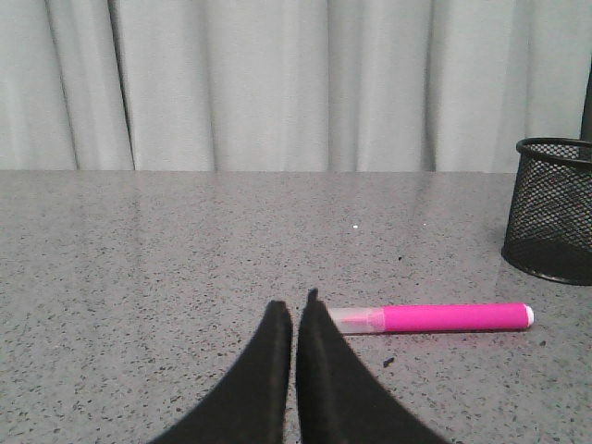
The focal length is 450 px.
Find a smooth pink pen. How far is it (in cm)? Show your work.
Position in the image: (435, 317)
Endpoints: (430, 304), (431, 331)
Size in pixels = √((431 − 430)² + (331 − 304)²) = 27 px
Actual size ≈ 1.6 cm
Distance = focal length × actual size / size in pixels = 450 × 1.6 / 27 = 26.7 cm
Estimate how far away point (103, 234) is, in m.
0.418
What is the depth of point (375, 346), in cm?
27.3
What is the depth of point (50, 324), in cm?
28.9
